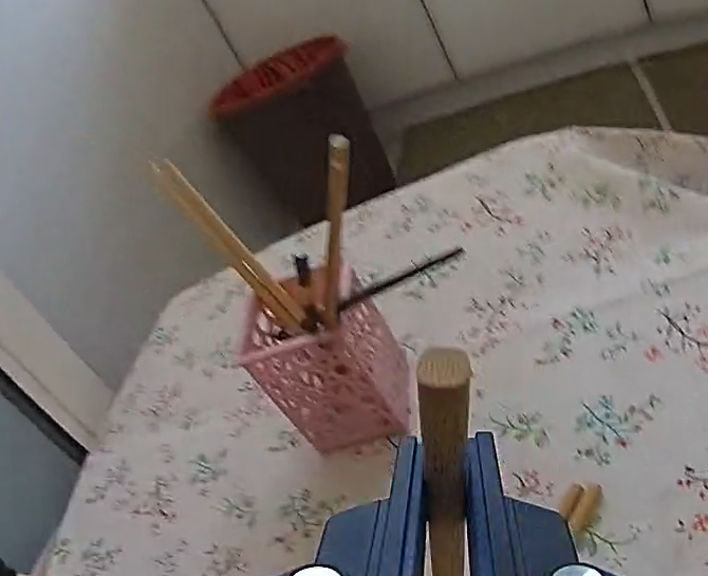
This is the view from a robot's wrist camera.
Operator: what is distance of the spot at <636, 202> to the camera
[1] 0.241 meters
[2] 0.463 meters
Robot: [2]
Operator: closer to camera: the spot at <641, 471> or the spot at <571, 206>?
[1] the spot at <641, 471>
[2] the spot at <571, 206>
Robot: [1]
Operator: Along the viewing direction, how far away is the spot at <567, 53>?
[1] 1.734 meters
[2] 1.171 meters
Robot: [2]
